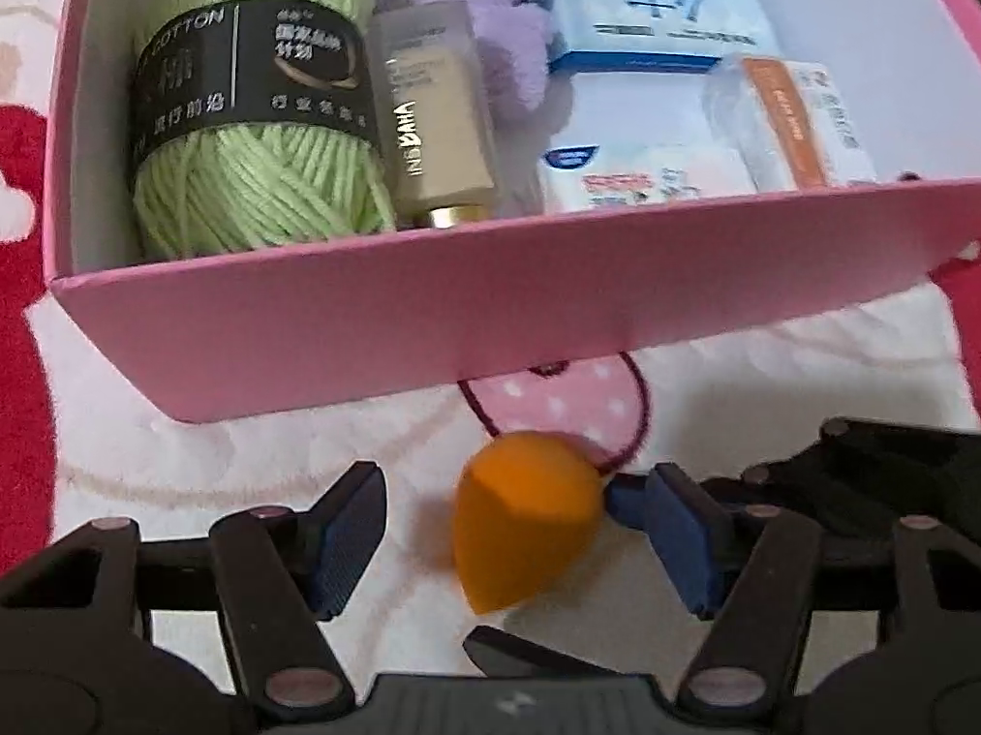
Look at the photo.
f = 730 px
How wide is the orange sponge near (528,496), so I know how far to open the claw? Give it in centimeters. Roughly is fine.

Approximately 5 cm.

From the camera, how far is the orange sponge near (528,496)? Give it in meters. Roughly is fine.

Roughly 0.19 m from the viewpoint.

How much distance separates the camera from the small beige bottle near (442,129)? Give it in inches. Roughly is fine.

8 in from the camera.

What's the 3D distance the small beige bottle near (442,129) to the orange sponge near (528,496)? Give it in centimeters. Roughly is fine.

About 11 cm, straight-line.

